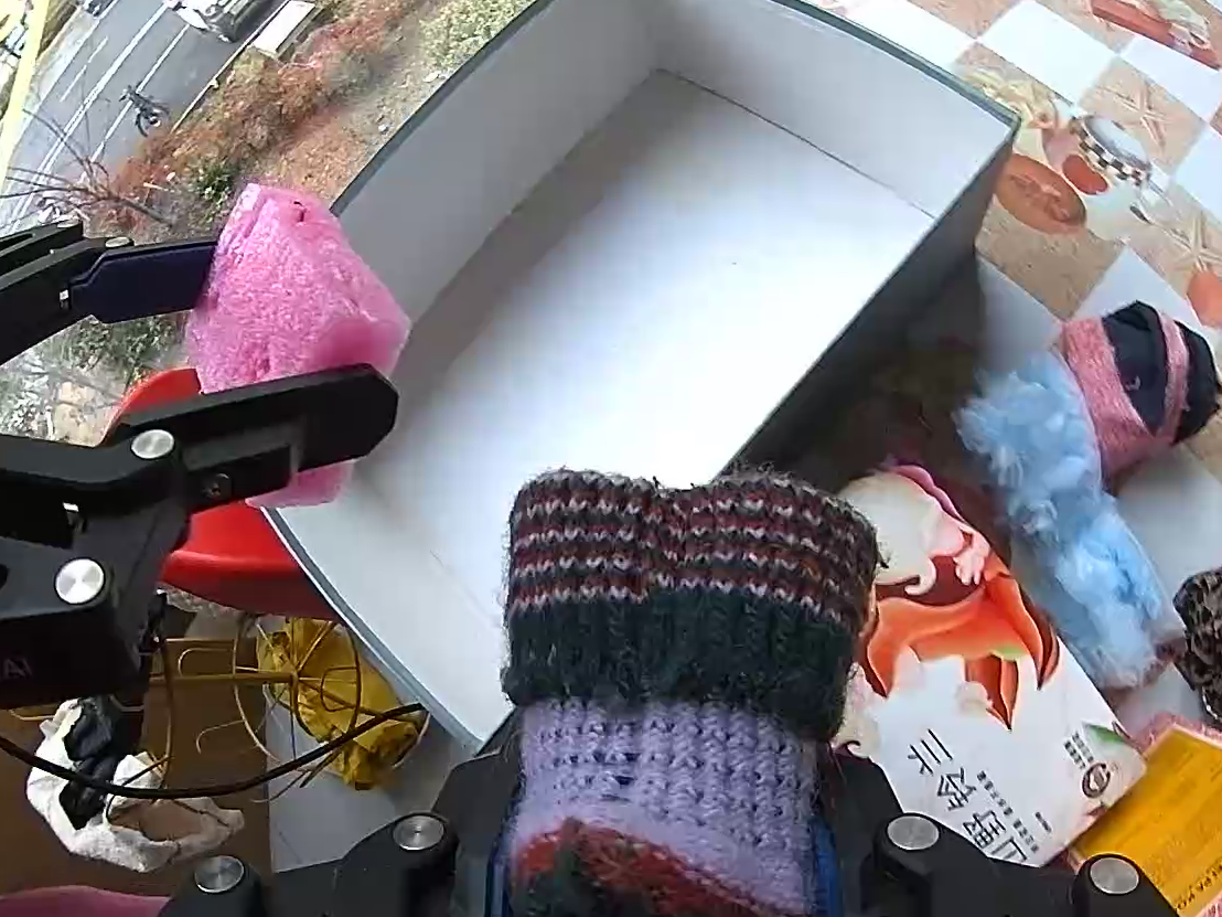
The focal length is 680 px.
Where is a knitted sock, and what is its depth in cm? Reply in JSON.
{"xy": [681, 632], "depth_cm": 8.2}
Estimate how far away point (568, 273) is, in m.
0.317
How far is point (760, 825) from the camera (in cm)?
7.2
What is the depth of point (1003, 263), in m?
0.271
